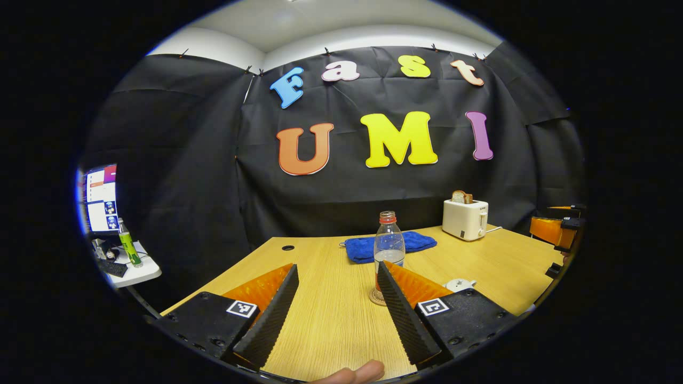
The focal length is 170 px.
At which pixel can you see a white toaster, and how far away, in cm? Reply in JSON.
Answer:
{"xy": [466, 220], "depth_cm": 49.9}

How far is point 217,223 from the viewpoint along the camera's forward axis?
2.059 feet

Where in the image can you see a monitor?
(101, 198)

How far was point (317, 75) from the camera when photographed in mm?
753

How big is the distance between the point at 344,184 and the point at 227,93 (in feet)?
2.92

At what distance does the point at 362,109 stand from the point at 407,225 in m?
0.65

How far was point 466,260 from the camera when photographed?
0.38m

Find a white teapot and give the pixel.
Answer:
(460, 285)

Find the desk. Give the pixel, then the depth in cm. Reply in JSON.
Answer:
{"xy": [331, 320], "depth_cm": 23.8}

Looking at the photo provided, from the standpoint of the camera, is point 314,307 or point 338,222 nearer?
point 314,307

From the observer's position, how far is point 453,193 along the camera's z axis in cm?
62.3

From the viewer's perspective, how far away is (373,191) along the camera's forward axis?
70.8cm

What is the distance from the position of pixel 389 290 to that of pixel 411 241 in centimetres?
50.3

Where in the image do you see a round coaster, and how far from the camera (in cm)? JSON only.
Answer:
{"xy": [375, 298], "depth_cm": 29.1}

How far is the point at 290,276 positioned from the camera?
4.66 inches

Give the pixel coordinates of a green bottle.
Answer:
(128, 246)

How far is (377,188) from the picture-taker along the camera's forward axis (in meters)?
0.71

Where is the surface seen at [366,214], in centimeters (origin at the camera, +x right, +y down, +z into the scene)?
(11.0, 9.1, 72.5)

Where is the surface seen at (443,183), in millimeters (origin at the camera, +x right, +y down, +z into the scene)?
(460, -62, 663)

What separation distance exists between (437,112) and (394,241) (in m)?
0.76

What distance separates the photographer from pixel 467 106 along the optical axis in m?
0.60

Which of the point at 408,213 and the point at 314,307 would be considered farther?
the point at 408,213
